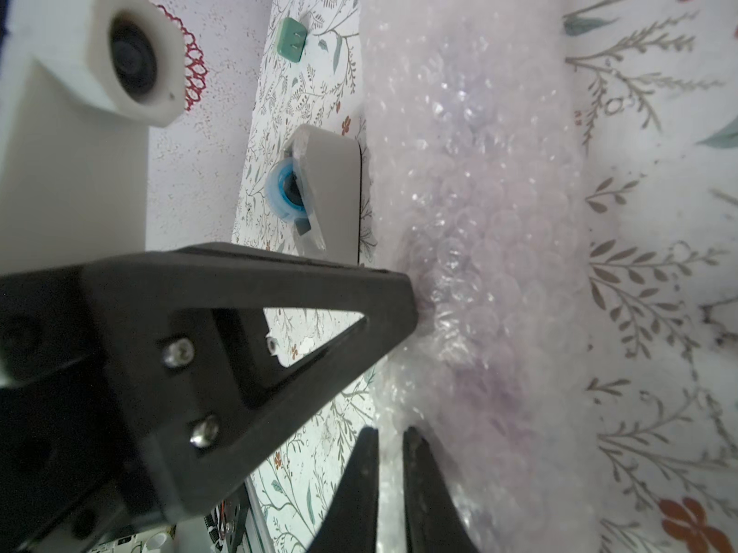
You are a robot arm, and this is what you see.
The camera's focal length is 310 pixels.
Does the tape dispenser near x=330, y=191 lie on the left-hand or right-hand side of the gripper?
left

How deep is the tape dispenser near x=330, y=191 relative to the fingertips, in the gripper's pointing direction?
17.0 cm

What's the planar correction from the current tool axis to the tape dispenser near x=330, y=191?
4.8 cm to the left, 3.4 cm up

